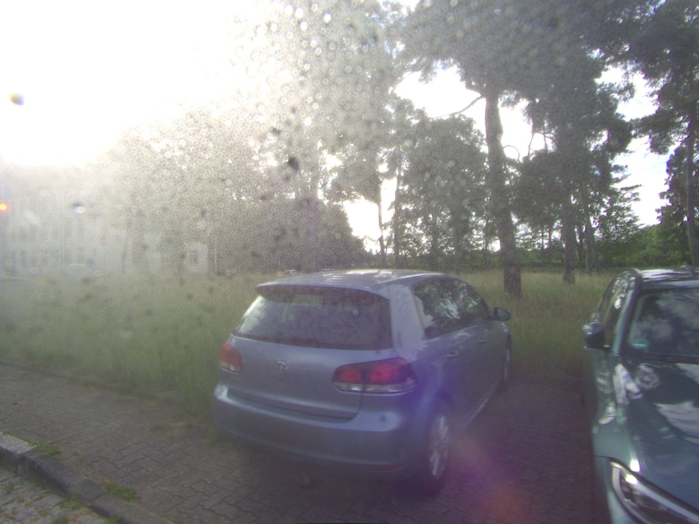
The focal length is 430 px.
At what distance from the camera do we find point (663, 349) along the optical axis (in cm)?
337

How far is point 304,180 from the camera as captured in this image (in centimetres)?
2175

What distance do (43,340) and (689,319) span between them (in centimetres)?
827

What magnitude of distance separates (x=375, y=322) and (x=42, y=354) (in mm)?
5664

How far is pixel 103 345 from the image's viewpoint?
5.80 meters

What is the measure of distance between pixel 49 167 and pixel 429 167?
684 inches

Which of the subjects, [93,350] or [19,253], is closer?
[93,350]

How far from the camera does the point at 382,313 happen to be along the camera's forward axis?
275 centimetres

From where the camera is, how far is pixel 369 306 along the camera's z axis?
9.21 feet

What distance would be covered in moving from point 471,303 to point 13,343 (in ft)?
23.6

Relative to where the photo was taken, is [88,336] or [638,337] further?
[88,336]

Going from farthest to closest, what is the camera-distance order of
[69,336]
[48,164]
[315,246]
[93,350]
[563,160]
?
[315,246] > [48,164] > [563,160] > [69,336] > [93,350]

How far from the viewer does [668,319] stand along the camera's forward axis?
335 cm

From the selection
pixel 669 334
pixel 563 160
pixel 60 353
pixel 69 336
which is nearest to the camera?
pixel 669 334

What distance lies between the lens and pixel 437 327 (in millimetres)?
3284

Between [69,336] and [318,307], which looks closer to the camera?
[318,307]

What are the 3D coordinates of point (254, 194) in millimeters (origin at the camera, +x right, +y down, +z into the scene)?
(-10559, -7207, 47690)

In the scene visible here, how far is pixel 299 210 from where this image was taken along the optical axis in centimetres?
2161

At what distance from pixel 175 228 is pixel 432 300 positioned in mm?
28638

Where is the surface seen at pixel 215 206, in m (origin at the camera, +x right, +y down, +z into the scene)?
(-7.78, -3.10, 24.87)

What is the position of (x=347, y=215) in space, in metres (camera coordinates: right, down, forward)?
(-0.11, -2.43, 23.13)

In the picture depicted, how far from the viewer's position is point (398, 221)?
49.2 m

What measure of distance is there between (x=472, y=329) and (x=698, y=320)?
2.20 metres
